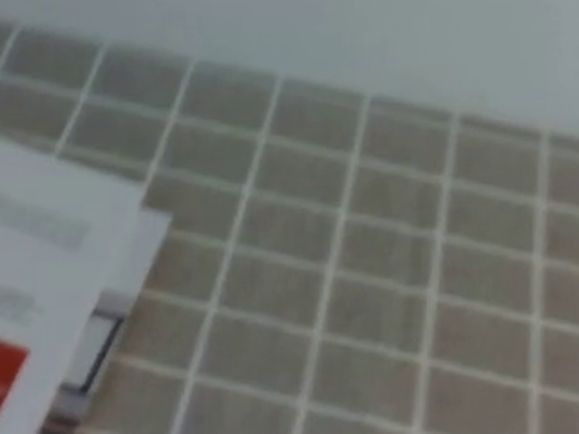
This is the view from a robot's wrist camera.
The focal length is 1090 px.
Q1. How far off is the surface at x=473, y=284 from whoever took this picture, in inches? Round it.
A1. 20 inches

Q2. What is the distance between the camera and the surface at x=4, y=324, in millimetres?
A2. 443 millimetres

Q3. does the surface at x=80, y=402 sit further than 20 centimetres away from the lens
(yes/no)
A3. Yes

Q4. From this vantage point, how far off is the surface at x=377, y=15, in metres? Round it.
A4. 0.55 metres

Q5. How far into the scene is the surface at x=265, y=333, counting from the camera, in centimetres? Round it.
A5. 47 centimetres

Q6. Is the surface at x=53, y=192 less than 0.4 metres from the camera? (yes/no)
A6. No

